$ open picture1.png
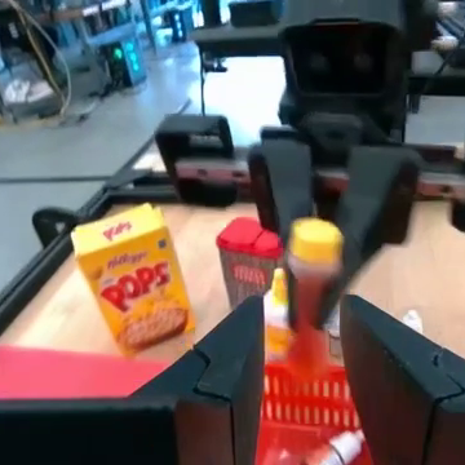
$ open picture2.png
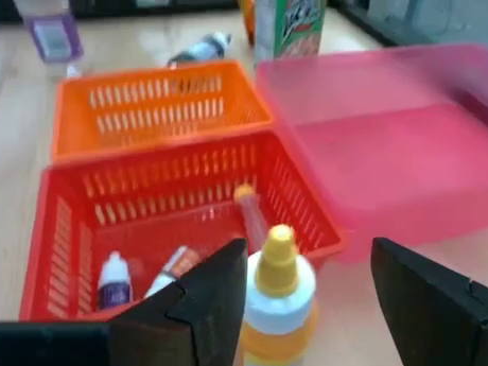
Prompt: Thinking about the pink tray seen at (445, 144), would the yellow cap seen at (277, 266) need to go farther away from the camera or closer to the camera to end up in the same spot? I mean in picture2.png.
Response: farther

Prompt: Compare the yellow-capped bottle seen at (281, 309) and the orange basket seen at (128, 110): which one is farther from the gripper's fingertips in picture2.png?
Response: orange basket

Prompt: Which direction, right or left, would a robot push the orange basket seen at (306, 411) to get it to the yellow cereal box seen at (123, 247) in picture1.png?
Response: left

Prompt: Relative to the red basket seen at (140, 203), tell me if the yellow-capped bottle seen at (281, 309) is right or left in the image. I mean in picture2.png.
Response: right

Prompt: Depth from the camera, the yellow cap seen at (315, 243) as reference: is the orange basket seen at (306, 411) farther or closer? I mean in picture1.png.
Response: farther

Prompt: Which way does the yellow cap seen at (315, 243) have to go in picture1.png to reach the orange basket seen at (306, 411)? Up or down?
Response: down

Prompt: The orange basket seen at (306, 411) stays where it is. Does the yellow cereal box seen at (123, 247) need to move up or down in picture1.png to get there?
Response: down

